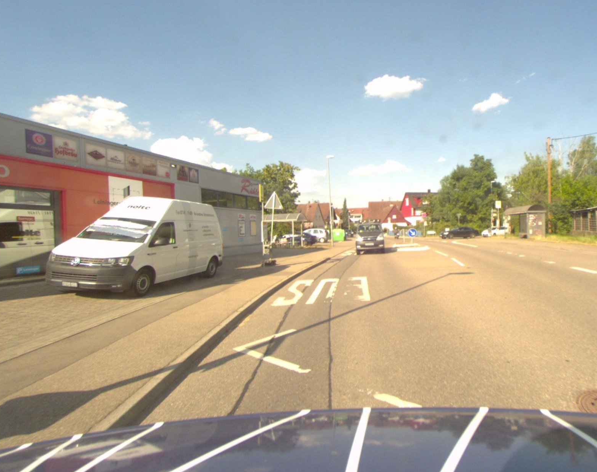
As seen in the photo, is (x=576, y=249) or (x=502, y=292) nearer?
(x=502, y=292)

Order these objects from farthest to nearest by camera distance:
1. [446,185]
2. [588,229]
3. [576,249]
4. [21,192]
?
[446,185] > [588,229] > [576,249] > [21,192]

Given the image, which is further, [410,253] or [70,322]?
[410,253]

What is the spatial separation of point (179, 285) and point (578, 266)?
41.6ft

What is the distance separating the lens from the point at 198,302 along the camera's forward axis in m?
8.75

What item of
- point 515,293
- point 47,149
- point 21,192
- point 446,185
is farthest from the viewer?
point 446,185

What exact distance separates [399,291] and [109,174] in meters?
11.3

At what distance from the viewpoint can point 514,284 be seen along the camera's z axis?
797 centimetres

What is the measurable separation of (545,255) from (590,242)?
6155 millimetres

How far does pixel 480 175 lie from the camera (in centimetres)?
4691

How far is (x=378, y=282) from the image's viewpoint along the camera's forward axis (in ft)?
34.2

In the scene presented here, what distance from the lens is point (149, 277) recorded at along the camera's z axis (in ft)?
30.2

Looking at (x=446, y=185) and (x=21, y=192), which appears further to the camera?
(x=446, y=185)

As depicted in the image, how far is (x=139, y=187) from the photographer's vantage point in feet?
43.6

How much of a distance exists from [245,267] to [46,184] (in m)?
7.53

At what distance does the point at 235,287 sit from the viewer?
10764mm

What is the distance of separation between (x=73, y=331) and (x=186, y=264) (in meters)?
3.98

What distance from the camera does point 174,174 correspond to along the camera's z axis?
662 inches

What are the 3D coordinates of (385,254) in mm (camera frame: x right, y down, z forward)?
(5245, 1072, 19568)

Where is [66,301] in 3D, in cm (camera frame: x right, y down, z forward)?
(-505, 147, 909)

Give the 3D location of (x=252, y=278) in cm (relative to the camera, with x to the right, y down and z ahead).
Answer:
(-141, 147, 1243)

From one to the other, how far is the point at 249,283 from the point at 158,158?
25.8ft

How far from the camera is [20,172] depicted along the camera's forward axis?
10.2 m
